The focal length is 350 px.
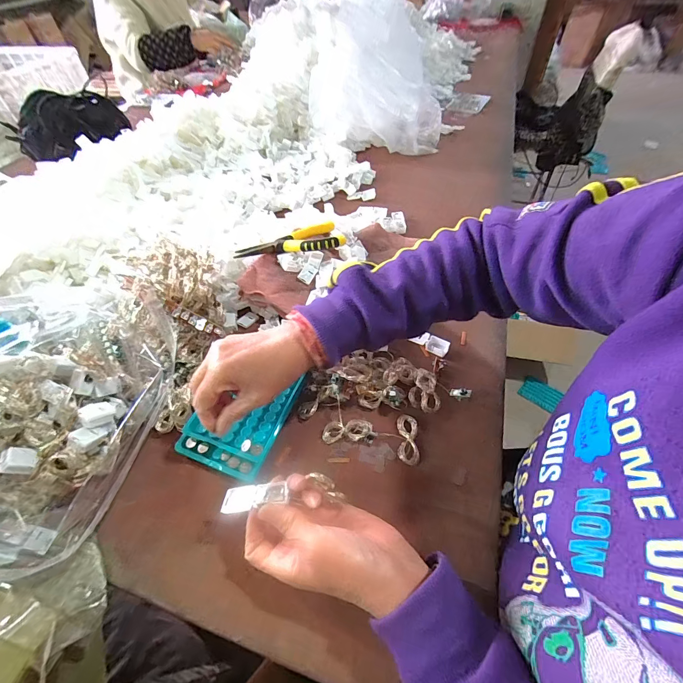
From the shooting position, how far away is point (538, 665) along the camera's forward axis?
21.3 centimetres

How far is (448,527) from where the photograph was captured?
315mm

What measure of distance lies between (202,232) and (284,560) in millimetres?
519

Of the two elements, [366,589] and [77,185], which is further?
[77,185]

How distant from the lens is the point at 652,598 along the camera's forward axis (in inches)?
6.50

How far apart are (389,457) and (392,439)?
18mm

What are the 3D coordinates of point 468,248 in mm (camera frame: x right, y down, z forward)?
(117, -85, 321)

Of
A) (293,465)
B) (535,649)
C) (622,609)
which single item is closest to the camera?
(622,609)

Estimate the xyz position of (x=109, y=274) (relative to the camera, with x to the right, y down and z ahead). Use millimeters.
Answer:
(-353, -102, 532)

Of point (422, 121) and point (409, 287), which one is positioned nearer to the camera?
point (409, 287)

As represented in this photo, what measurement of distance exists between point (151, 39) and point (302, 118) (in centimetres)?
94.3

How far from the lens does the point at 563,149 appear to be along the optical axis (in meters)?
1.62

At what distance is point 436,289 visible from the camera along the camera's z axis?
32.3cm

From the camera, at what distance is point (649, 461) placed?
0.618 feet

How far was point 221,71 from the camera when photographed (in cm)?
130.2

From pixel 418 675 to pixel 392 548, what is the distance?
6.8 centimetres

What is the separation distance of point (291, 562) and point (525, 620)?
0.17m

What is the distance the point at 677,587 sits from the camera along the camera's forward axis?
166 mm

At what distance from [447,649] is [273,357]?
0.765 ft

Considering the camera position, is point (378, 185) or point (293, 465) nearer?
point (293, 465)

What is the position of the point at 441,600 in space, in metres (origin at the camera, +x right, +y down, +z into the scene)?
(0.066, 0.171, 0.231)

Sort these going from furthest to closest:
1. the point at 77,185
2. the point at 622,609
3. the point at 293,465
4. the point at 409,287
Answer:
the point at 77,185 → the point at 293,465 → the point at 409,287 → the point at 622,609

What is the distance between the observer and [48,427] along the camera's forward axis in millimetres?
330
